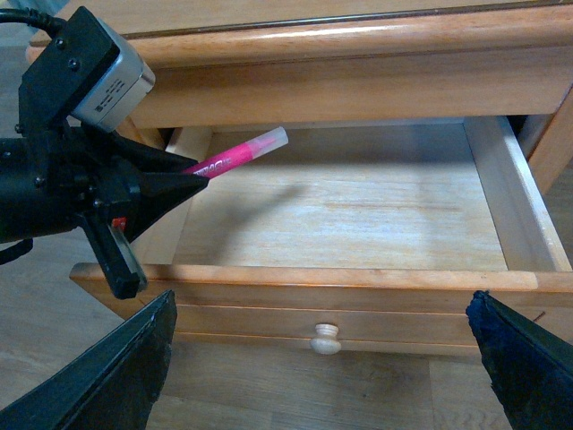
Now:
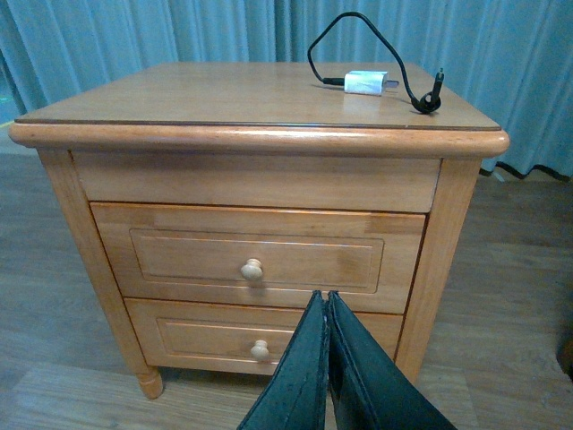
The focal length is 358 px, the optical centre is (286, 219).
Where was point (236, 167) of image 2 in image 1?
[312, 77]
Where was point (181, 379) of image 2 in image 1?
hidden
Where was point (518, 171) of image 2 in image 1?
out of view
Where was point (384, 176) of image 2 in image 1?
[506, 74]
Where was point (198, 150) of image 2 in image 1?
[265, 61]
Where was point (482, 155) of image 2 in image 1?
out of view
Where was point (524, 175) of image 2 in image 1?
out of view
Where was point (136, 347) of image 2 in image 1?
hidden
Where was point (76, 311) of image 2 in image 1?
hidden
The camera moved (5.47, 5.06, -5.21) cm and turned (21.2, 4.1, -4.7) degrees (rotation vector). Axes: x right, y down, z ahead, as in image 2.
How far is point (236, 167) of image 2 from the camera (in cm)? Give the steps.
Same point in image 1: (312, 77)
Lens distortion: small
Corrected for the turn = (312, 77) rotated by (-21.2, -4.1, 4.7) degrees = (291, 218)
Shift in x = 291 − 236 = 55 px
Pixels from centre = 291 − 286 = 5 px
Depth = (focal length × move right − pixels from centre × move ahead) / shift = (358 × 5.47 − 5 × (-5.21)) / 55 = (1958.26 − (-26.05)) / 55 = 1984.31 / 55 = 36.1 cm
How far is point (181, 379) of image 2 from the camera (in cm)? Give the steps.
Same point in image 1: hidden, so can't triangulate
Depth ≈ 65.8 cm
